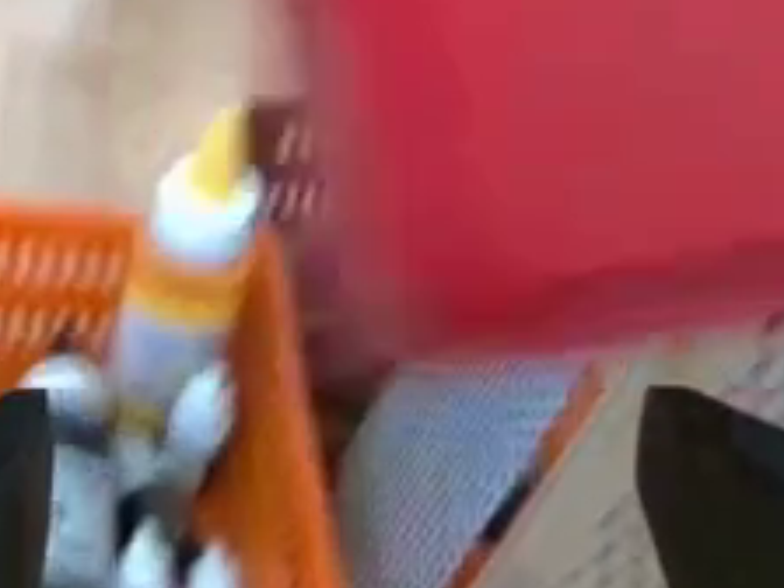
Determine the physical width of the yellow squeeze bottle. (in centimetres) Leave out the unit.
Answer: 3.1
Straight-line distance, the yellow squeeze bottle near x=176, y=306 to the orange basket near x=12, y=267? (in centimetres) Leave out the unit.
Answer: 6.7
